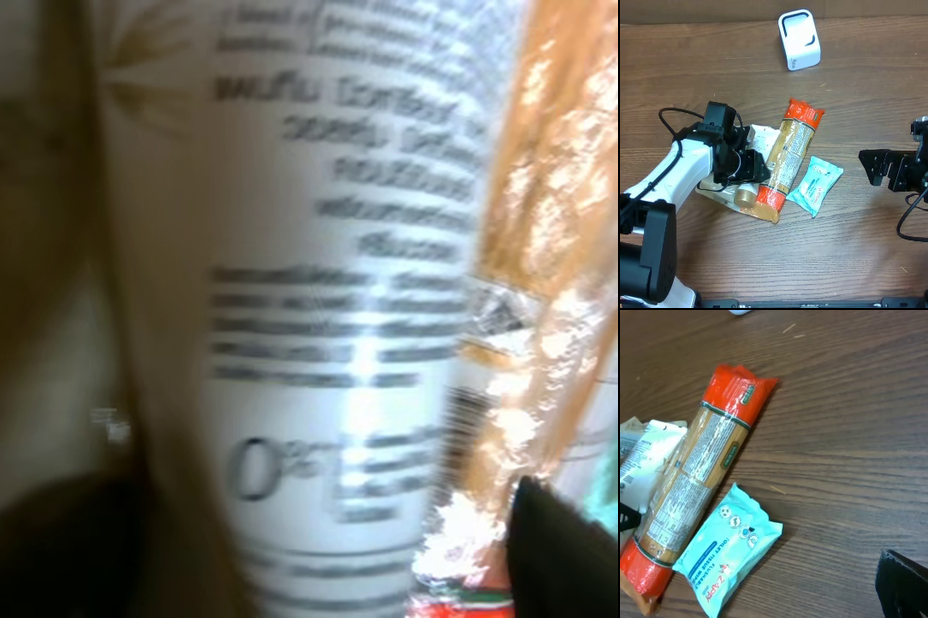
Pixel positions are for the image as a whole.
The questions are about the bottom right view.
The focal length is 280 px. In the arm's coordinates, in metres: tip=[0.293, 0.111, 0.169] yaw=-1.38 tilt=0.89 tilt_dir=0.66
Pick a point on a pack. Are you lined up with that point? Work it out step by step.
Pack: at (697, 495)
Spot straight below the gripper: (841, 561)
Error right in the image: about -0.145 m
Error up in the image: about 0.070 m
Image right, in the arm's axes = (cos(yaw), sin(yaw)) = (cos(-1.38), sin(-1.38)) = (0.190, -0.982)
Image up, in the arm's axes = (-sin(yaw), cos(yaw)) = (0.982, 0.190)
Move = error right * image right + error up * image up = -0.145 * (0.190, -0.982) + 0.070 * (0.982, 0.190) = (0.041, 0.156) m
New position = tip + move = (0.293, 0.111) + (0.041, 0.156) = (0.334, 0.267) m
Distance to move = sqrt(0.041^2 + 0.156^2) = 0.161 m
Lined up (within 0.02 m)? 0.161 >= 0.02, so no
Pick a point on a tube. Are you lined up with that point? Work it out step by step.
Tube: at (653, 438)
Spot straight below the gripper: (841, 561)
Error right in the image: about -0.227 m
Error up in the image: about 0.157 m
Image right, in the arm's axes = (cos(yaw), sin(yaw)) = (cos(-1.38), sin(-1.38)) = (0.190, -0.982)
Image up, in the arm's axes = (-sin(yaw), cos(yaw)) = (0.982, 0.190)
Move = error right * image right + error up * image up = -0.227 * (0.190, -0.982) + 0.157 * (0.982, 0.190) = (0.111, 0.253) m
New position = tip + move = (0.293, 0.111) + (0.111, 0.253) = (0.404, 0.364) m
Distance to move = sqrt(0.111^2 + 0.253^2) = 0.276 m
Lined up (within 0.02 m)? 0.276 >= 0.02, so no
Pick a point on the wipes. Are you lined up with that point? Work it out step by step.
Wipes: at (725, 550)
Spot straight below the gripper: (841, 561)
Error right in the image: about -0.104 m
Error up in the image: about 0.010 m
Image right, in the arm's axes = (cos(yaw), sin(yaw)) = (cos(-1.38), sin(-1.38)) = (0.190, -0.982)
Image up, in the arm's axes = (-sin(yaw), cos(yaw)) = (0.982, 0.190)
Move = error right * image right + error up * image up = -0.104 * (0.190, -0.982) + 0.010 * (0.982, 0.190) = (-0.010, 0.104) m
New position = tip + move = (0.293, 0.111) + (-0.010, 0.104) = (0.283, 0.215) m
Distance to move = sqrt((-0.010)^2 + 0.104^2) = 0.104 m
Lined up (within 0.02 m)? 0.104 >= 0.02, so no
